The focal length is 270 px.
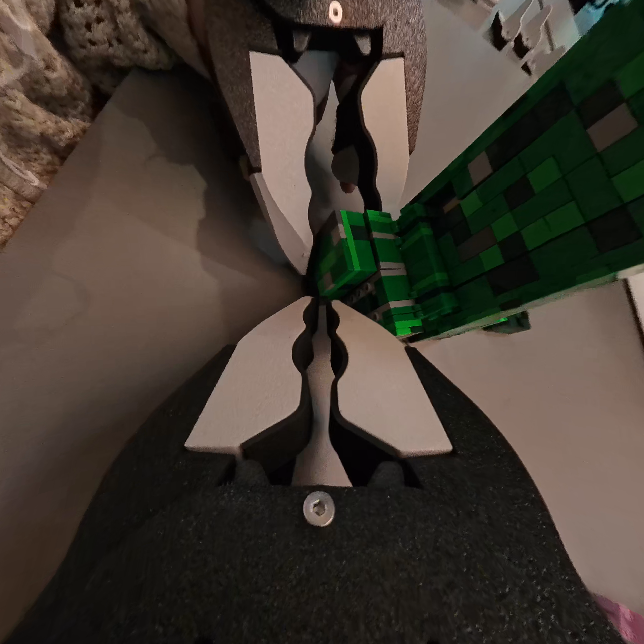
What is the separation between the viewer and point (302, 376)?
83 millimetres

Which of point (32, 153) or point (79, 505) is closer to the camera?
point (79, 505)

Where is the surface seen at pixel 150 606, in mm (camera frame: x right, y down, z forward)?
(-25, 41, 39)

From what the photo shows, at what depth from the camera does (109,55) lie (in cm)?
15.3

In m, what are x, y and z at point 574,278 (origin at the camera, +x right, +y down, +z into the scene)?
(0.077, -0.013, 0.082)

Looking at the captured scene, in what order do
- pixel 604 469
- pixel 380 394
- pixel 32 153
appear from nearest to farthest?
1. pixel 380 394
2. pixel 32 153
3. pixel 604 469

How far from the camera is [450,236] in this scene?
12.0cm

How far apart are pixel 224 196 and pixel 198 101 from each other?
2.84 inches

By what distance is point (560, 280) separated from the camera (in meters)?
0.09

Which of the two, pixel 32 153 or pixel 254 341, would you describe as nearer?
pixel 254 341

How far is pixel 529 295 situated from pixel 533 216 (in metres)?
0.03

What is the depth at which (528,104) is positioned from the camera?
3.42 inches

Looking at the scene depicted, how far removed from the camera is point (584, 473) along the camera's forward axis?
0.705 ft

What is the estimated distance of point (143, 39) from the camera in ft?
0.48

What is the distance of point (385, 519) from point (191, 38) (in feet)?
0.70

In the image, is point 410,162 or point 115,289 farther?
point 410,162

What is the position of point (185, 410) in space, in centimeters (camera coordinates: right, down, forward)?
(-3.6, 2.3, 7.2)

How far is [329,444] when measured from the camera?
0.478ft

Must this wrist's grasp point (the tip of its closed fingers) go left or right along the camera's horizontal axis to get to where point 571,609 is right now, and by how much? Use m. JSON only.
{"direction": "right", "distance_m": 0.038}

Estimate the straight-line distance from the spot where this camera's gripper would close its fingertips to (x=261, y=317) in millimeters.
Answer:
36

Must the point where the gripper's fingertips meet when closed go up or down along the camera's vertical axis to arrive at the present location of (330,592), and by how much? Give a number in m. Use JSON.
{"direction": "down", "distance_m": 0.050}

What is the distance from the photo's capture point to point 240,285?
152 mm

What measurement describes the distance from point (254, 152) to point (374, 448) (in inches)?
4.80

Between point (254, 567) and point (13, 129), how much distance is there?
0.17 meters

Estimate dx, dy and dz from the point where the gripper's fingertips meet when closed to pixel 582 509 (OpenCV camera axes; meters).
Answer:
(0.195, 0.150, 0.059)

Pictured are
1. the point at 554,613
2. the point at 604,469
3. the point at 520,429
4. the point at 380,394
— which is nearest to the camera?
the point at 554,613

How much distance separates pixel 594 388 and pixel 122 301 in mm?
379
